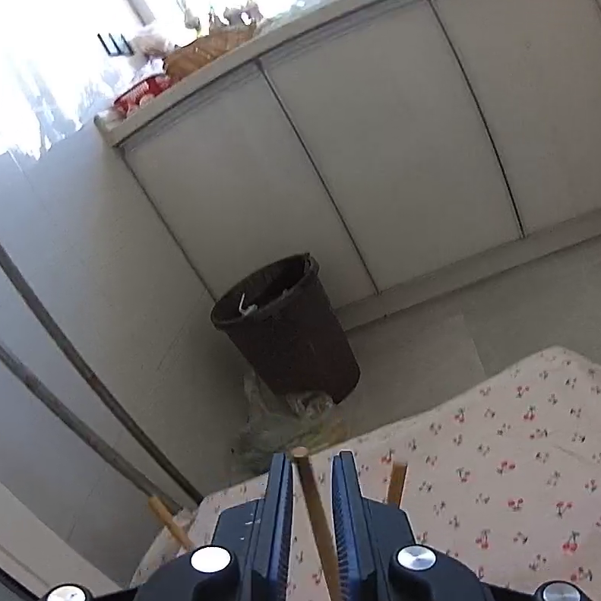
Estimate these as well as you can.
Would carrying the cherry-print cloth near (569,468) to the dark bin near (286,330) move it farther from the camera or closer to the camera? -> Farther.
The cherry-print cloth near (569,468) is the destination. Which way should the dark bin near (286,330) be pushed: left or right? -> Right.
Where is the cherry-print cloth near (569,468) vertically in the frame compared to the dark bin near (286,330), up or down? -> Down.
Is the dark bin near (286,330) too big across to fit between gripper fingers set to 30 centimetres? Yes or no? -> No.
